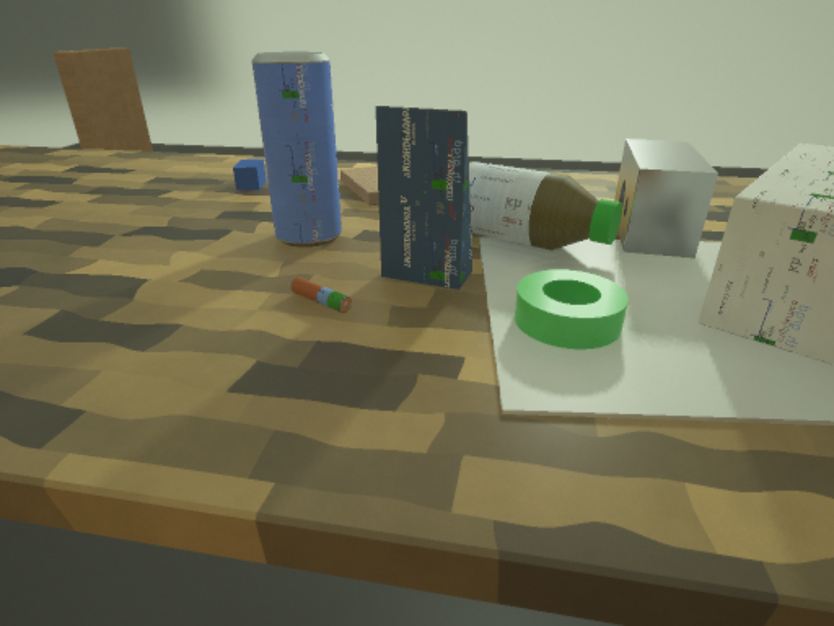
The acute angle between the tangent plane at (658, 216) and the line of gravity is 0 degrees.
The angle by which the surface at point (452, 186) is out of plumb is 0 degrees.
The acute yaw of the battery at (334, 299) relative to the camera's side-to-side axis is 38 degrees.
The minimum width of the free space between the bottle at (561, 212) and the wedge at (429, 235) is 4.5 cm.
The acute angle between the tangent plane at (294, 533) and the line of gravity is 2 degrees.
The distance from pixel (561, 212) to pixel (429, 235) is 9.9 cm.
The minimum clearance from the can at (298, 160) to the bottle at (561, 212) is 7.6 cm.
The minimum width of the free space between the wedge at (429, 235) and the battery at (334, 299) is 4.6 cm.
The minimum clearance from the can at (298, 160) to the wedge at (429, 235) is 6.2 cm.
